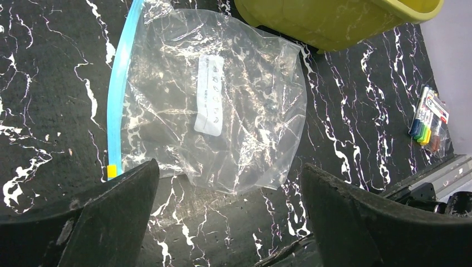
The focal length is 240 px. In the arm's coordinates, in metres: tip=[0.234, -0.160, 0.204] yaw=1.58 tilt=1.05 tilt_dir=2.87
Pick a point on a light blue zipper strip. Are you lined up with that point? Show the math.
Light blue zipper strip: pixel (117, 87)
Where the gripper would land, going straight down: (170, 164)
Gap right in the image ≈ -0.069 m
Gap up in the image ≈ 0.083 m
Image right, in the arm's axes = (cos(yaw), sin(yaw)) = (cos(1.58), sin(1.58)) = (-0.009, 1.000)
Image up, in the arm's axes = (-sin(yaw), cos(yaw)) = (-1.000, -0.009)
Move = gap right * image right + gap up * image up = -0.069 * (-0.009, 1.000) + 0.083 * (-1.000, -0.009) = (-0.082, -0.070) m
Goal = tip + move = (0.234, -0.160) + (-0.082, -0.070) = (0.152, -0.230) m
Distance to move = sqrt((-0.082)^2 + (-0.070)^2) = 0.108 m
Lined up (within 0.02 m)? 0.108 >= 0.02, so no
